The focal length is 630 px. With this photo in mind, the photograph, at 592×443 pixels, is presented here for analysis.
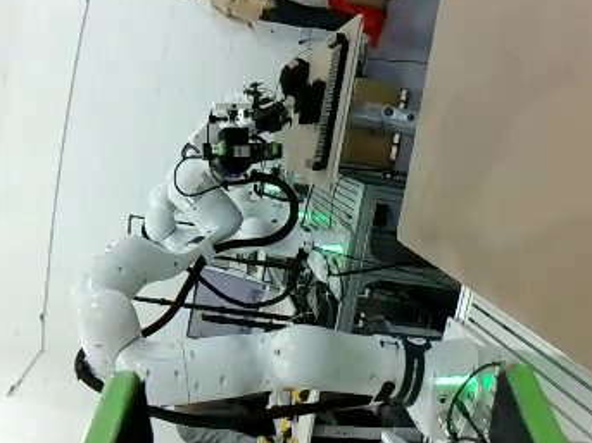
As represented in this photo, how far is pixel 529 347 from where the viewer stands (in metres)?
0.956

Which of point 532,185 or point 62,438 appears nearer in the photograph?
point 532,185

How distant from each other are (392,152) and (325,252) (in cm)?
182.7

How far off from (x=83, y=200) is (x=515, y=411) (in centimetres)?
544.2

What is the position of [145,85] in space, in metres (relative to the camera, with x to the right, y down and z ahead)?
(-1.294, -1.169, 5.186)

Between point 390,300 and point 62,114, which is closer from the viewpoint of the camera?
point 390,300

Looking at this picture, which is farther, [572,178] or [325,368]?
[325,368]

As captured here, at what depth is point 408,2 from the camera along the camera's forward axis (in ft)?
15.429

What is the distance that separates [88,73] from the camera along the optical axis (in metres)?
5.084

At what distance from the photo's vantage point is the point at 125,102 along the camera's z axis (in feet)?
16.958

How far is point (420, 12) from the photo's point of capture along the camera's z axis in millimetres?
4391

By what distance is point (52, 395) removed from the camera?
4.640 metres

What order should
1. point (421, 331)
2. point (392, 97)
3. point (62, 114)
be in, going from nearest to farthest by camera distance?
point (421, 331), point (392, 97), point (62, 114)

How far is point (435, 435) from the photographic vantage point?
108.8 centimetres

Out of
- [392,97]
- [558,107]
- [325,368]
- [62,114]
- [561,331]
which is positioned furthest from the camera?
[62,114]

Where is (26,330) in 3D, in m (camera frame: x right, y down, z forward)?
(-2.444, 0.997, 5.267)

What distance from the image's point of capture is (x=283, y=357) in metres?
1.016

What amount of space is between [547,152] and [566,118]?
55 millimetres

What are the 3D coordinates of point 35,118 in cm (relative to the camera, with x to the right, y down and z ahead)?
(-226.3, -88.9, 505.2)

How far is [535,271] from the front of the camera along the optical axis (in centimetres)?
73.8

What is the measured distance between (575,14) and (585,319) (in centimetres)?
38.3

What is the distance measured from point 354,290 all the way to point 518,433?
6.774ft

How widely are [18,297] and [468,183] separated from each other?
16.845 feet
